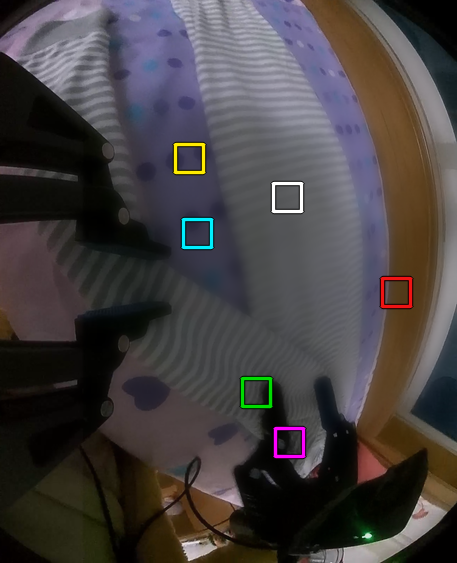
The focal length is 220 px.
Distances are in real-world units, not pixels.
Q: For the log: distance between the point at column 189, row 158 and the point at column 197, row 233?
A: 4.8 cm
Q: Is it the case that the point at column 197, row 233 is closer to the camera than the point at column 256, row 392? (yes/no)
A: yes
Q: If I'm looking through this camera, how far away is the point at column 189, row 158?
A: 11.8 cm
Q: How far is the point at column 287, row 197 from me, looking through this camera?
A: 14.9 cm
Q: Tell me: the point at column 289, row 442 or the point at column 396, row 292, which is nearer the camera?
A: the point at column 289, row 442
